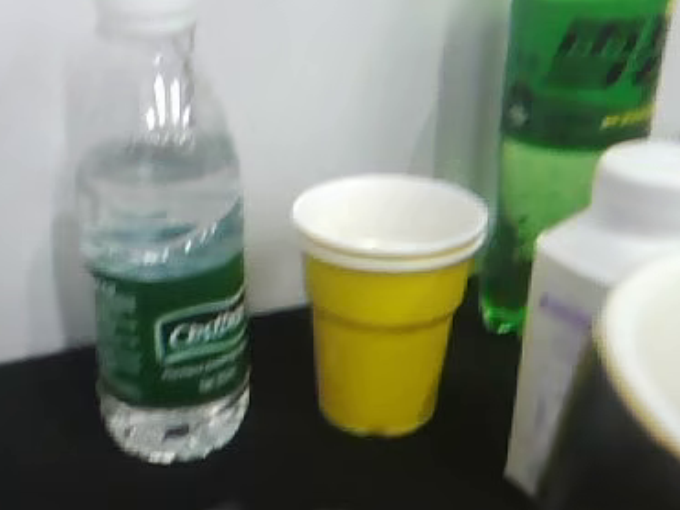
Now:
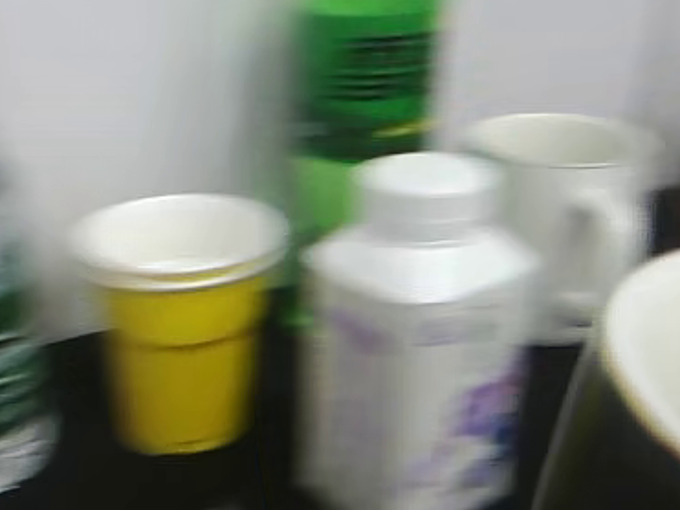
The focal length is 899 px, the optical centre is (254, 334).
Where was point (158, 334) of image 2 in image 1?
[360, 314]
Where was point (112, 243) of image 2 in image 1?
[321, 219]
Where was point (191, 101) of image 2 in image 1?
[394, 85]
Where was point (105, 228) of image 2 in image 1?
[314, 204]
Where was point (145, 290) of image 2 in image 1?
[353, 269]
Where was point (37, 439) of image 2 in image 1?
[231, 408]
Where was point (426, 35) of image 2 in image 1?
[657, 21]
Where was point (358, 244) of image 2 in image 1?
[590, 234]
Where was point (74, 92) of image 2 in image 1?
[283, 72]
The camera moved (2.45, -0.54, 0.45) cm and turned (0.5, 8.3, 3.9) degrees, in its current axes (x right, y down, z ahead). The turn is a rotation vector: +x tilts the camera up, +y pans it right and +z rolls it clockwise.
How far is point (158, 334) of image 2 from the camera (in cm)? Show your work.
In image 1: (360, 314)
Lens distortion: small
Without the rotation = (360, 314) rotated by (-0.5, -8.3, -3.9) degrees = (228, 319)
Shift in x = 228 − 158 = 70 px
Pixels from centre = 228 − 254 = -26 px
Depth = (focal length × move right − pixels from centre × move ahead) / shift = (899 × 2.45 − (-26) × 0.45) / 70 = (2202.55 − (-11.7)) / 70 = 2214.25 / 70 = 31.6 cm
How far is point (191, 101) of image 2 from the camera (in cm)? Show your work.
In image 1: (394, 85)
Lens distortion: small
Without the rotation = (394, 85) rotated by (-0.5, -8.3, -3.9) degrees = (246, 92)
Shift in x = 246 − 191 = 55 px
Pixels from centre = 246 − 254 = -8 px
Depth = (focal length × move right − pixels from centre × move ahead) / shift = (899 × 2.45 − (-8) × 0.45) / 55 = (2202.55 − (-3.6)) / 55 = 2206.15 / 55 = 40.1 cm
